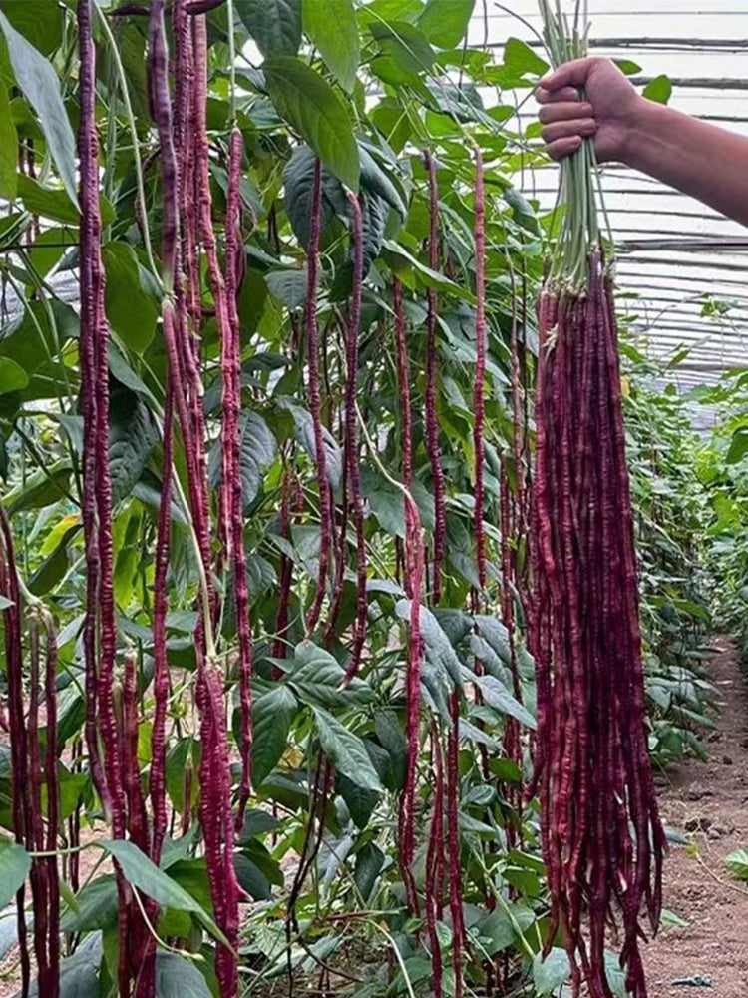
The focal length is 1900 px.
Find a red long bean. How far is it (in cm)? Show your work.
Position in the image: (316, 394)
Edges: (312, 630), (316, 163)
Apparent size = sqrt((316 - 312)^2 + (630 - 163)^2) = 467 px
Real size ≈ 44.8 cm
Depth = focal length * real size / apparent size = 1900 * 44.8 / 467 = 182.3 cm
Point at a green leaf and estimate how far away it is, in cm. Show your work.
Position in the image: (314, 114)
Edges: (275, 57), (357, 190)
Apparent size = sqrt((357 - 275)^2 + (190 - 57)^2) = 156 px
Real size ≈ 15.0 cm
Depth = focal length * real size / apparent size = 1900 * 15.0 / 156 = 182.7 cm
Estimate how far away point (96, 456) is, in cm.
139.1
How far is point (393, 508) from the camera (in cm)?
236.1
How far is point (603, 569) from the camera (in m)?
1.867
